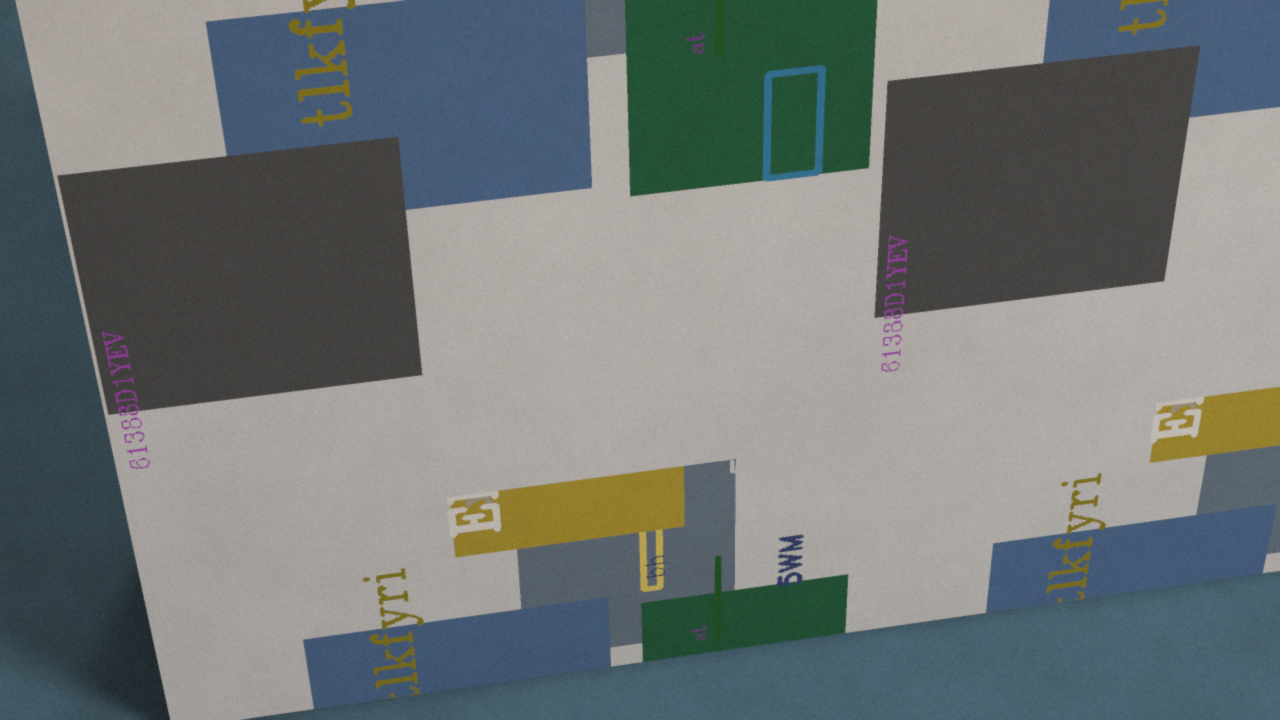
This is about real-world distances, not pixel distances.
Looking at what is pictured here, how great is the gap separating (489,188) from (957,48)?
0.074 meters

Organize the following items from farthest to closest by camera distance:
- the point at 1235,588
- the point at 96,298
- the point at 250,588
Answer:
the point at 1235,588
the point at 250,588
the point at 96,298

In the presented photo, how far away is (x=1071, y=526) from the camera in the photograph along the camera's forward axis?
424mm

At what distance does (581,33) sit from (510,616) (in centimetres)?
11.8

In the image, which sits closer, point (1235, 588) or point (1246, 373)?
point (1246, 373)

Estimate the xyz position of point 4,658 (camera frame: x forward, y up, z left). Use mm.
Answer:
(431, -55, 116)

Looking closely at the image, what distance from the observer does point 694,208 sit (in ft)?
1.196

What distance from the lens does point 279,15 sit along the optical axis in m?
0.331

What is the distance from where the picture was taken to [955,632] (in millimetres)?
431

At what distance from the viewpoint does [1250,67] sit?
36.6cm

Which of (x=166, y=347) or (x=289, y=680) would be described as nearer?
(x=166, y=347)

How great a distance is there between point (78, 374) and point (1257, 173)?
24.8 cm

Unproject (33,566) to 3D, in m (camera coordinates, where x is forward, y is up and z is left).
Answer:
(0.450, -0.039, 0.116)

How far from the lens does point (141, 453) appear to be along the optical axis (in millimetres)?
375

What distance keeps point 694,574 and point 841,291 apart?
64 millimetres

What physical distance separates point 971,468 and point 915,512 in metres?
0.013

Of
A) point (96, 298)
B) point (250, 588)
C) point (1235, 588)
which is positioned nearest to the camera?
point (96, 298)

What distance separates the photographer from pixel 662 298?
37.4 centimetres

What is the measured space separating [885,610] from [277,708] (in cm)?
11.1

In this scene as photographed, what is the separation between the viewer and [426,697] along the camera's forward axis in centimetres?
42.1

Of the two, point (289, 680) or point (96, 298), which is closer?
point (96, 298)

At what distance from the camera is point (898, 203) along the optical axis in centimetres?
37.1

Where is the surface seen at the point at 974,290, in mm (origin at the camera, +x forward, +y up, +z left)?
(385, 11, -55)
